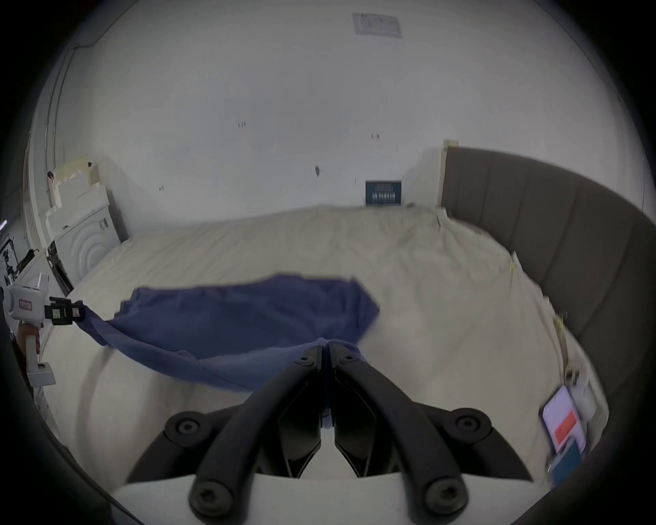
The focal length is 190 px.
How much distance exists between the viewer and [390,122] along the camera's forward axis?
69.8cm

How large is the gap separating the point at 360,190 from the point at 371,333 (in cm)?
75.8

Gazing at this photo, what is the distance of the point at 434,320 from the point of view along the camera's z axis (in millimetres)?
285

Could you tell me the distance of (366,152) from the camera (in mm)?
786

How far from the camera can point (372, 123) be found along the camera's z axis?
709 millimetres

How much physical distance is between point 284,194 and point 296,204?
0.263 ft

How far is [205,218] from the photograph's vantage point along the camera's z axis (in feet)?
3.168

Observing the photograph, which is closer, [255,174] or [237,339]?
[237,339]

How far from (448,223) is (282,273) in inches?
21.88

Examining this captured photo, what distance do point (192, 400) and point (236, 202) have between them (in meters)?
0.944

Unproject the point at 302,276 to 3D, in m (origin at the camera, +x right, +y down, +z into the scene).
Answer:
(-0.058, 0.030, 0.421)

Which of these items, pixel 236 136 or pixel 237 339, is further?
pixel 236 136

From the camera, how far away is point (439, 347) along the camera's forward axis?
0.799ft

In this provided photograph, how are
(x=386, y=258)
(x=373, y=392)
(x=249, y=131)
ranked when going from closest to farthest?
1. (x=373, y=392)
2. (x=386, y=258)
3. (x=249, y=131)

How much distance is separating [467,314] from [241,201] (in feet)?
3.391

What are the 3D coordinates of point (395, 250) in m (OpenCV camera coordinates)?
(0.174, -0.034, 0.484)

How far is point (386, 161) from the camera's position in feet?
2.623

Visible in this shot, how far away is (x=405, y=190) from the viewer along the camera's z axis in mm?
868

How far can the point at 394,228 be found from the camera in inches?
23.57

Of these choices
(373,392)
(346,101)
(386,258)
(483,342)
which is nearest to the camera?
(373,392)

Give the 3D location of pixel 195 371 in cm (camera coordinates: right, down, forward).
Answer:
(-19.5, 15.8, 21.1)

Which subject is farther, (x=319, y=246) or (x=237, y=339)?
(x=319, y=246)

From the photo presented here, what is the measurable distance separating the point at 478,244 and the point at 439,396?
448 mm
